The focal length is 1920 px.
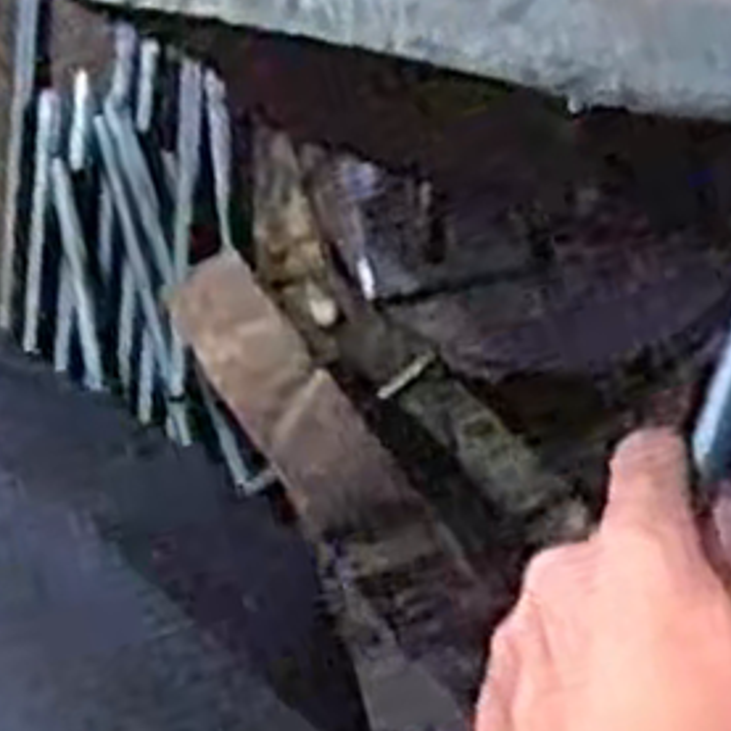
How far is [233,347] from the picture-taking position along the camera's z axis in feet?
2.409

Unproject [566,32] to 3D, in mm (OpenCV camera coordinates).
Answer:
(58, -97, 556)

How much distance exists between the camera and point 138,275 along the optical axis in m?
0.894

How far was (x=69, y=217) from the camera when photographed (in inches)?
35.84

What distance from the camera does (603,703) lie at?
461 millimetres

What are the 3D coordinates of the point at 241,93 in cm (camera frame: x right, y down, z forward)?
(-4.8, -10.5, 74.1)

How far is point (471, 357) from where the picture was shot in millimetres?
719

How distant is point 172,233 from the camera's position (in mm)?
898

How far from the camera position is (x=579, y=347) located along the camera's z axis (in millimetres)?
705

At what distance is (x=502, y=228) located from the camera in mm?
712

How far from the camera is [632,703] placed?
45.8 cm
